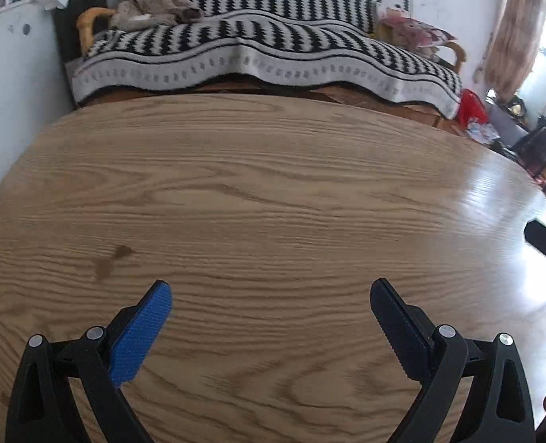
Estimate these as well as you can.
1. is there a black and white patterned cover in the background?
yes, there is
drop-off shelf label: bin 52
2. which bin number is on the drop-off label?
the label says bin 52.
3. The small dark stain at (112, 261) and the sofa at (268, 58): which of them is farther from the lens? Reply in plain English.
The sofa is further away.
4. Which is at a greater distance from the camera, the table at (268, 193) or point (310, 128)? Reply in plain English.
Point (310, 128), by depth.
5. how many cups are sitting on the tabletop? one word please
zero
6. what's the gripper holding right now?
the gripper isn't holding anything.
